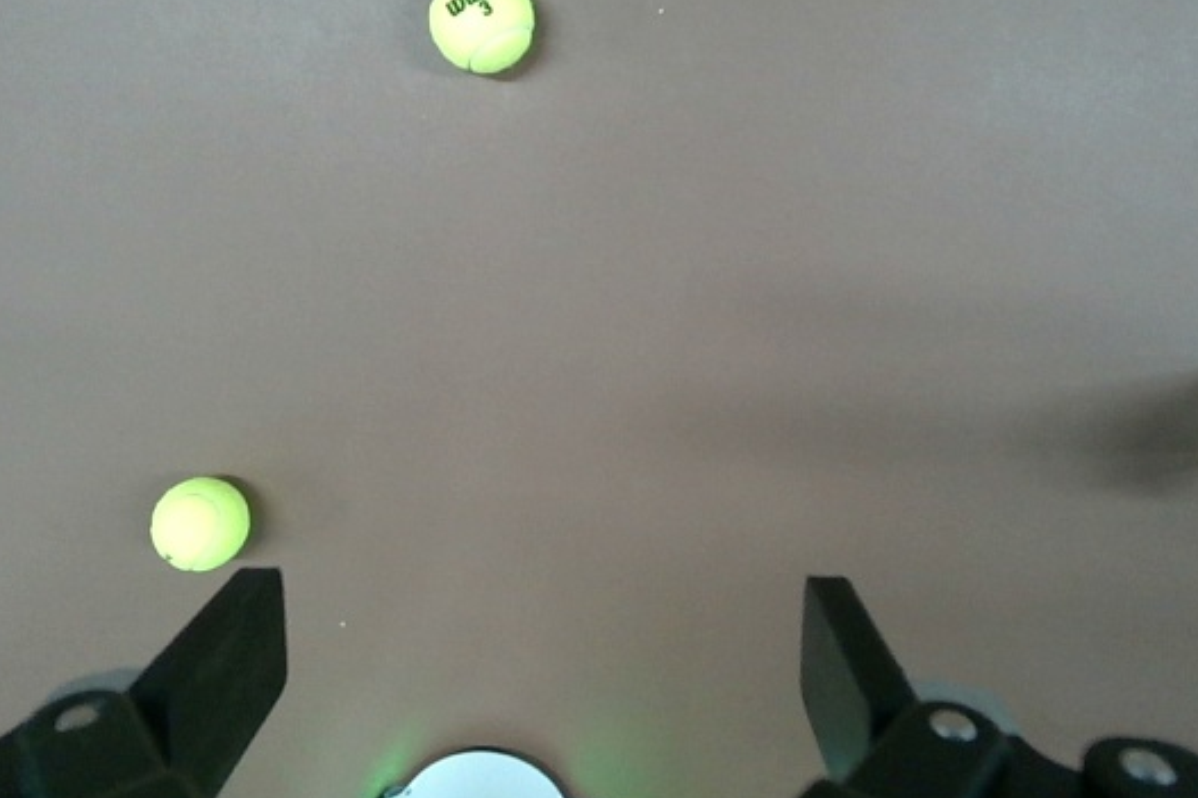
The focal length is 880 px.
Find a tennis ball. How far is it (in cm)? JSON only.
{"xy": [480, 14], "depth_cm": 56.0}
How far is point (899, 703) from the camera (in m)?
0.116
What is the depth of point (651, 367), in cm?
66.1
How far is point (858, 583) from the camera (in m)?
0.692
